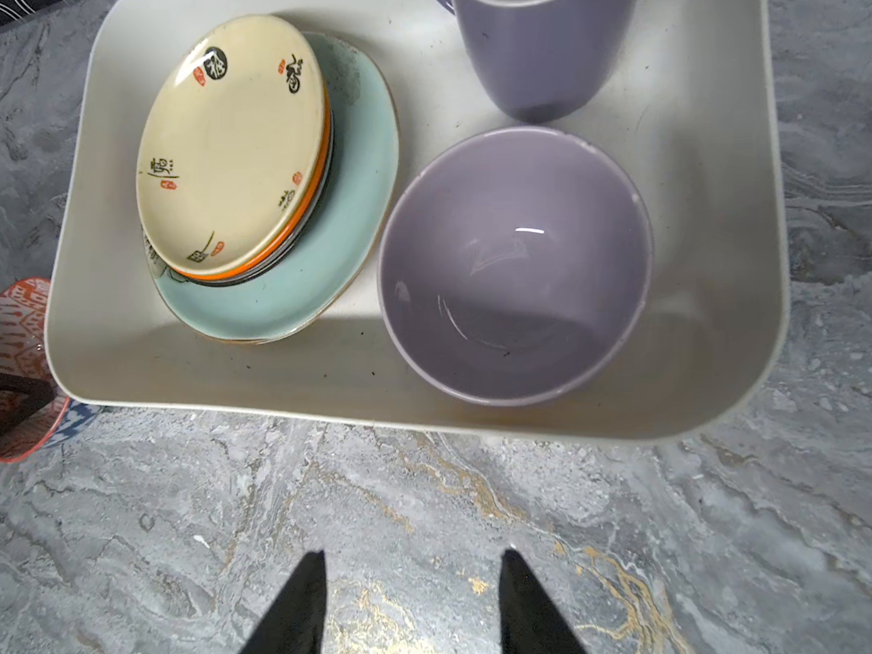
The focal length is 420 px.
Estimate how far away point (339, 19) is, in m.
0.292
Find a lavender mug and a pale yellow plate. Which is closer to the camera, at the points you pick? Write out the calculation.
Lavender mug: pixel (542, 22), depth: about 17.7 cm
Pale yellow plate: pixel (237, 121), depth: about 27.3 cm
Depths: 17.7 < 27.3
Closer to the camera: lavender mug
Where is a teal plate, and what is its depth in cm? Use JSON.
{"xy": [262, 310], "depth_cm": 26.6}
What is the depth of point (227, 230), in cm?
26.6
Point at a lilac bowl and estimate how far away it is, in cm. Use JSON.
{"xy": [517, 242], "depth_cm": 23.3}
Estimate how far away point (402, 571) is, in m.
0.240
